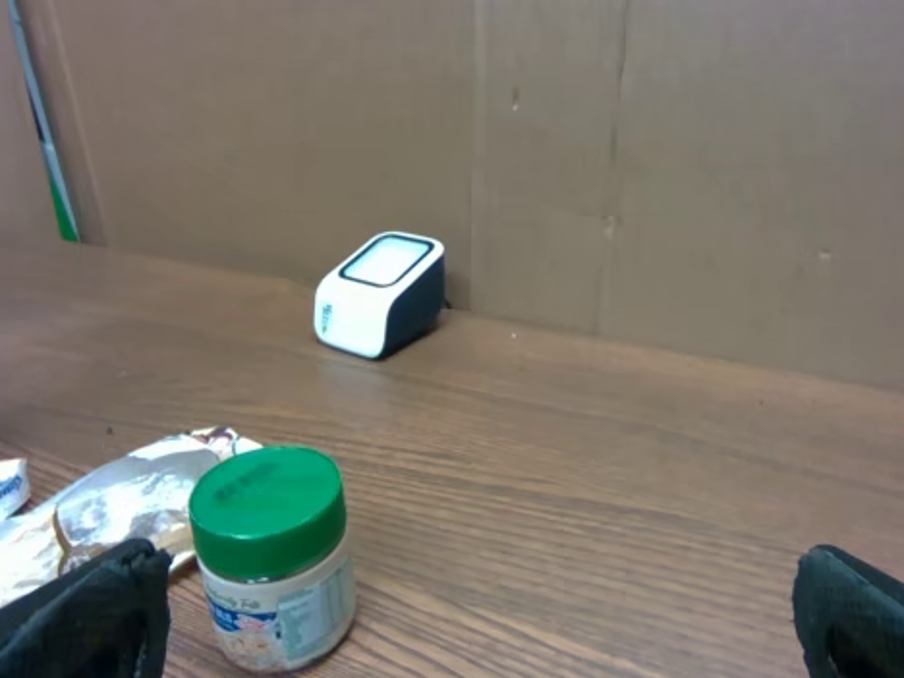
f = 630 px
Question: If you had to nudge the green-lidded jar at (267, 510) out of the gripper's reach, which direction, right or left, in the camera frame would you nudge it?
Answer: Left

Question: When laying out callouts, which side of the green-lidded jar at (267, 510), left or right, is nearer the gripper?
Answer: Right

